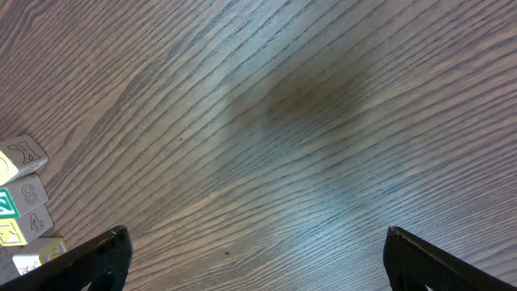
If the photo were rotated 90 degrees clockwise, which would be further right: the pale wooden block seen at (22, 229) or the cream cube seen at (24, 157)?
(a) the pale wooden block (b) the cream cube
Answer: (b) the cream cube
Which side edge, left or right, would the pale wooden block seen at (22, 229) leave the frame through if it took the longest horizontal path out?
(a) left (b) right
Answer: (b) right
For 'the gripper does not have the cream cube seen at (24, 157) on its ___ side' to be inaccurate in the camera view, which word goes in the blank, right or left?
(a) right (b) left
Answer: (b) left
